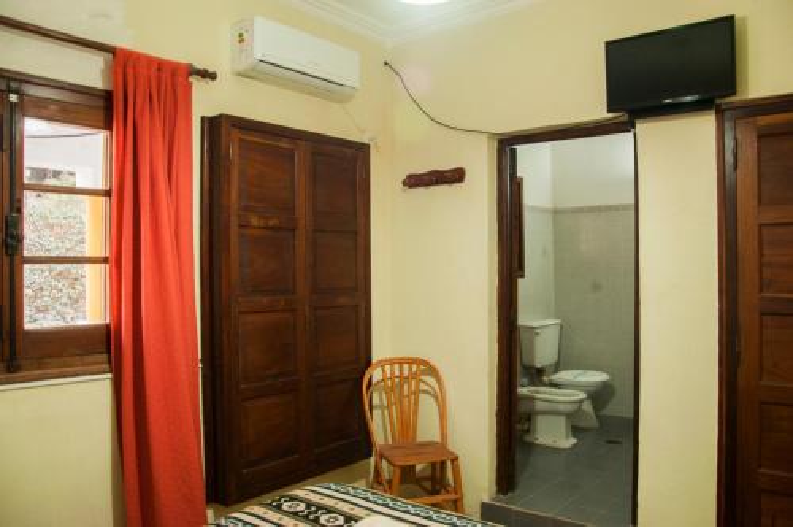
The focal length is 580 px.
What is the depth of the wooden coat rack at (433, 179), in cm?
332.8
